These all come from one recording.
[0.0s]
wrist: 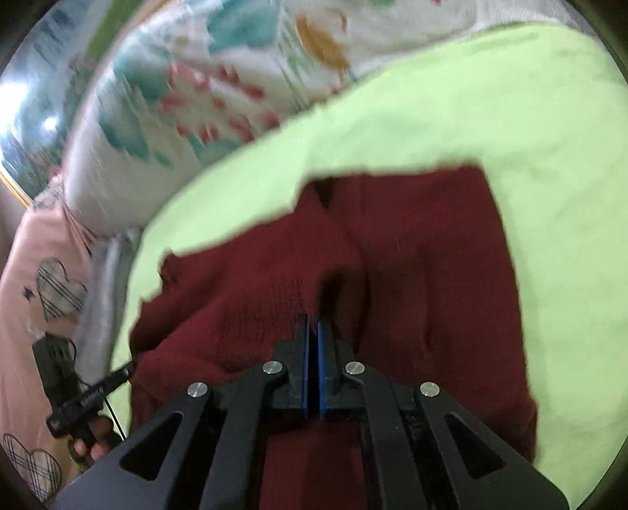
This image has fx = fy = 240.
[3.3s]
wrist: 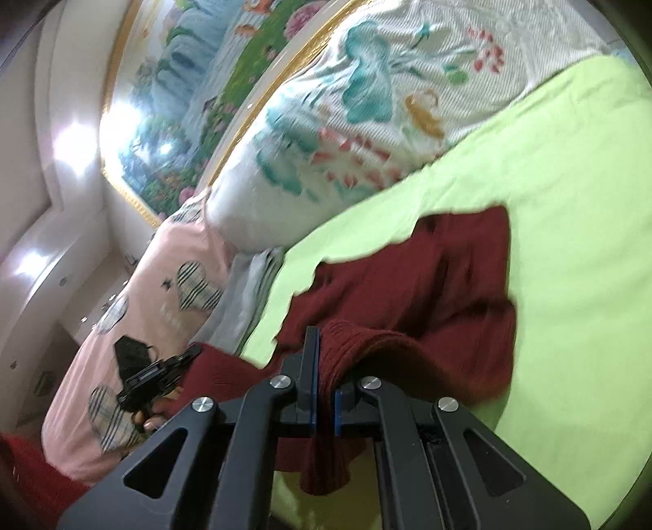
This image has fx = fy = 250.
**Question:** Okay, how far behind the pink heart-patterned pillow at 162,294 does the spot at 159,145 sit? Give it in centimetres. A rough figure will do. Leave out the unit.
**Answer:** 28

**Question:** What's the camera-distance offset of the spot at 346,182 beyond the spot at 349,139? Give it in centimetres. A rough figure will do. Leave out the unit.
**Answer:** 9

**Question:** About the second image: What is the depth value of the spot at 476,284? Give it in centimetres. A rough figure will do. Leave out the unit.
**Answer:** 22

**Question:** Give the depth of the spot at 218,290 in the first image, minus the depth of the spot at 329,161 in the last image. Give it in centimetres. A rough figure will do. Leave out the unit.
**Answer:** -40

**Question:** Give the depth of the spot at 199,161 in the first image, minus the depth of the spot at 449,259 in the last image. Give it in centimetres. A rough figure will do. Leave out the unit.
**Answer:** 13

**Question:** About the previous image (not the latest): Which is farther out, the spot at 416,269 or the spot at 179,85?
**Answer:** spot at 179,85

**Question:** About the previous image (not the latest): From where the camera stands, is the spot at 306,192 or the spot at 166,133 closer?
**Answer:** spot at 306,192

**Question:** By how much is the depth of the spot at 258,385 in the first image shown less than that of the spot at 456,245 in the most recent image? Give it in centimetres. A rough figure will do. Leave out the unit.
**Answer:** 22

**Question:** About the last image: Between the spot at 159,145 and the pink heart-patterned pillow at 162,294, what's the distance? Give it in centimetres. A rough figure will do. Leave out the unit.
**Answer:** 84

